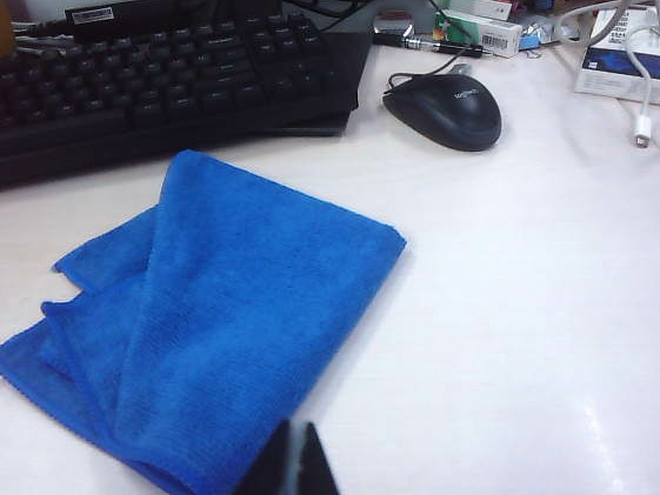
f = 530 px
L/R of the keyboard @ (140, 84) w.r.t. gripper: left
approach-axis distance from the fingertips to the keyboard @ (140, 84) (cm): 33
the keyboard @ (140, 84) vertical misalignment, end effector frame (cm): down: 3
